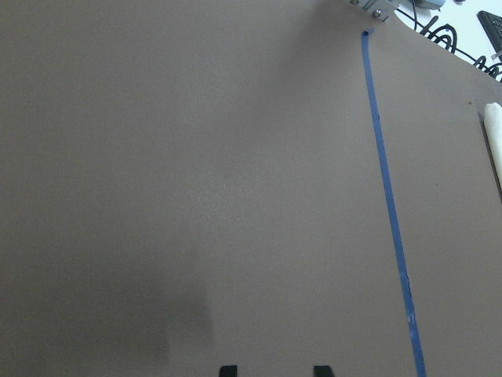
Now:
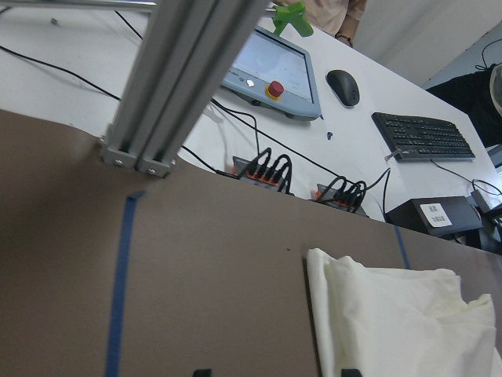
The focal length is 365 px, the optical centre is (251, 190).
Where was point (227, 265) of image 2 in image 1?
[435, 104]
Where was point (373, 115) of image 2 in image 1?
[480, 12]
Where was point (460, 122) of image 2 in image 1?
out of view
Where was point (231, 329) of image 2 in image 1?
[448, 154]
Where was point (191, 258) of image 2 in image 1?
[413, 93]
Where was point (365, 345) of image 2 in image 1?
out of view
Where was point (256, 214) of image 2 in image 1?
[444, 68]
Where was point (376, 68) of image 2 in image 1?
out of view
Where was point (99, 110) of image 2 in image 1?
out of view
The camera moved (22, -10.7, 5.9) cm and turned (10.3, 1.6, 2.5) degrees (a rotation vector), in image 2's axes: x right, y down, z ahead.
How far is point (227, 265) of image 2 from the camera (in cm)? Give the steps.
In image 1: (435, 104)
Lens distortion: small
Without the rotation = (435, 104) rotated by (-10.3, -1.6, -2.5) degrees = (415, 164)
Disparity in x = 415 - 227 = 188 px
Pixels from centre = 415 - 251 = 164 px
Depth = (focal length · move right - pixels from centre · move ahead) / disparity = (365 · 22 - 164 · 5.9) / 188 = (8030 - 967.6) / 188 = 7062.4 / 188 = 37.6 cm
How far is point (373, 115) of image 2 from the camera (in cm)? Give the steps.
In image 1: (480, 12)
Lens distortion: small
Without the rotation = (480, 12) rotated by (-10.3, -1.6, -2.5) degrees = (445, 81)
Disparity in x = 445 - 373 = 72 px
Pixels from centre = 445 - 251 = 194 px
Depth = (focal length · move right - pixels from centre · move ahead) / disparity = (365 · 22 - 194 · 5.9) / 72 = (8030 - 1144.6) / 72 = 6885.4 / 72 = 95.6 cm
